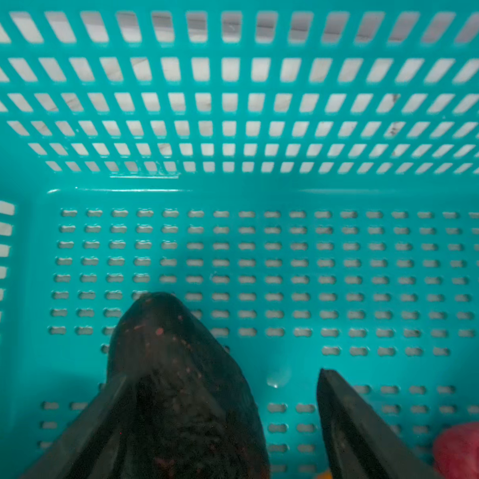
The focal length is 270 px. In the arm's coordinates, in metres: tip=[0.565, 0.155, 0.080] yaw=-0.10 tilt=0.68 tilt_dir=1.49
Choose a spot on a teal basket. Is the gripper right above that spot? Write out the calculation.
Teal basket: pixel (259, 103)
Where the gripper would land: (220, 384)
Error right in the picture ≈ 0.017 m
Error up in the picture ≈ 0.100 m
Picture right, in the arm's axes = (cos(yaw), sin(yaw)) = (cos(-0.10), sin(-0.10)) = (0.995, -0.100)
Picture up, in the arm's axes = (-sin(yaw), cos(yaw)) = (0.100, 0.995)
Move = error right × picture right + error up × picture up = 0.017 × (0.995, -0.100) + 0.100 × (0.100, 0.995) = (0.027, 0.098) m
Goal = tip + move = (0.565, 0.155) + (0.027, 0.098) = (0.592, 0.253) m
Length of the move = √(0.027² + 0.098²) = 0.102 m
Lined up (within 0.02 m)? 0.102 ≥ 0.02, so no
